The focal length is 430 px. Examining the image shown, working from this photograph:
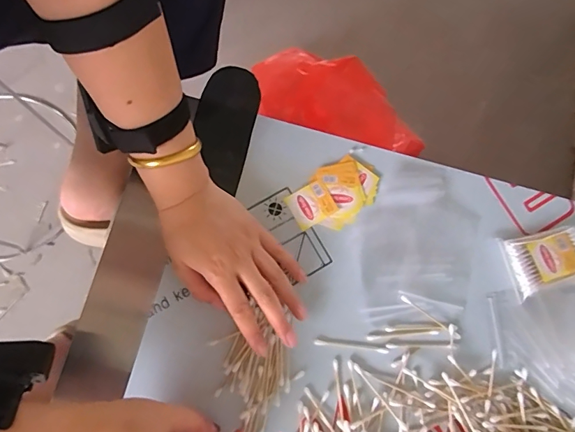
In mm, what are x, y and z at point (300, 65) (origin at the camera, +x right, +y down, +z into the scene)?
(20, -239, 688)

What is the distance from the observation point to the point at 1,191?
85.2 centimetres

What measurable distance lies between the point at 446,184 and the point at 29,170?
2.653 ft

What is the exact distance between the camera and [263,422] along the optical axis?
1.301ft

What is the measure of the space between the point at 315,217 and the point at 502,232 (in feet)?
0.658

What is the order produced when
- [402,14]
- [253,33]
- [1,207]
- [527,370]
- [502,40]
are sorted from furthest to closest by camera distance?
[402,14] > [502,40] > [253,33] > [1,207] > [527,370]

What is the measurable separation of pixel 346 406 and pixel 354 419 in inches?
0.49

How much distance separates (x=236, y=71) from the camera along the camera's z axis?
18.45 inches

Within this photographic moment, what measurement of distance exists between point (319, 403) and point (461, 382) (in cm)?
13.7

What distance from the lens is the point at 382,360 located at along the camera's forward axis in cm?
42.4

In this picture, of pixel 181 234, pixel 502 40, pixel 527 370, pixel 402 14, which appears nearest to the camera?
pixel 181 234

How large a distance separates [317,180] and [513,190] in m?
0.217

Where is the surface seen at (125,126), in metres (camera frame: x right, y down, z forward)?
(-0.127, -0.070, 0.331)

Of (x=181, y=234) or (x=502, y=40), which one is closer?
(x=181, y=234)

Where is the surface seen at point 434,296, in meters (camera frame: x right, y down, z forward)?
(0.147, 0.080, 0.442)

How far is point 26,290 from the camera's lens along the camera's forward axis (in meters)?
0.823

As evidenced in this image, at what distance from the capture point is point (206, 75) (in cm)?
46.4

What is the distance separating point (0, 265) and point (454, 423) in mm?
835

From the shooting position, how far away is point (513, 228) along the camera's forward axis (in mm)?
471

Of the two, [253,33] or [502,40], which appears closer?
[253,33]

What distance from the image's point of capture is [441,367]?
0.427 metres

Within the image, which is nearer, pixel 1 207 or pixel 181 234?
pixel 181 234

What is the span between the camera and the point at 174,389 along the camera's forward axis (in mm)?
389
